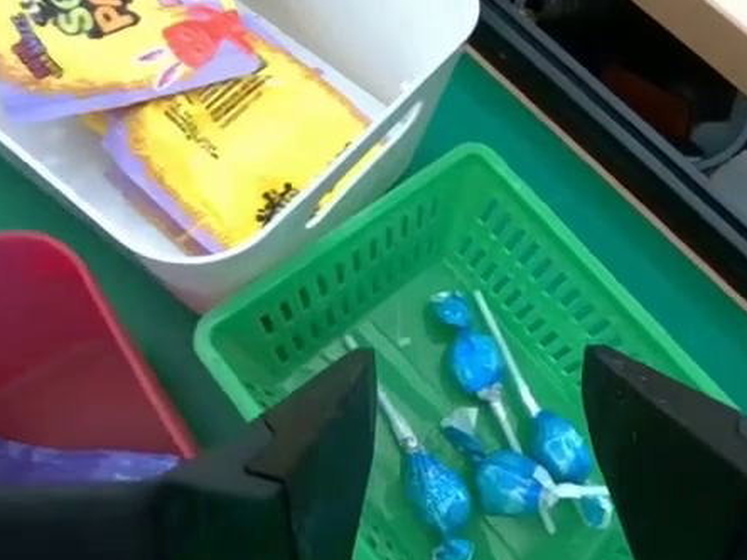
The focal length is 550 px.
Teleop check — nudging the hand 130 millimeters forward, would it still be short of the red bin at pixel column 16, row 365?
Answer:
no
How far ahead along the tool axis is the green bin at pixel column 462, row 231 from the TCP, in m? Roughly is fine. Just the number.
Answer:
0.11
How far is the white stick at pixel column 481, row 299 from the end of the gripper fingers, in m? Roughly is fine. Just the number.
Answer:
0.11
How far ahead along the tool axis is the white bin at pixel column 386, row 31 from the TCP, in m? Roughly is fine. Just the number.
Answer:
0.13
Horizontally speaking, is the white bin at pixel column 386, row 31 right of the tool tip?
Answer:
no
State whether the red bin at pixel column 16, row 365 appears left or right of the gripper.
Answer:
left
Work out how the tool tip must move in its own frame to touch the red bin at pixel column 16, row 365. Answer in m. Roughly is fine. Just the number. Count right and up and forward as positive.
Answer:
[-0.15, -0.03, 0.06]
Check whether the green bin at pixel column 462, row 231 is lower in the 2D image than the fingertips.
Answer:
no
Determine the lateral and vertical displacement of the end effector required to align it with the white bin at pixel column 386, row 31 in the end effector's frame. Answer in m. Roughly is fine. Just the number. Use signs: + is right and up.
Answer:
[-0.03, 0.07]
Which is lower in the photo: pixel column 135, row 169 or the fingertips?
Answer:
the fingertips
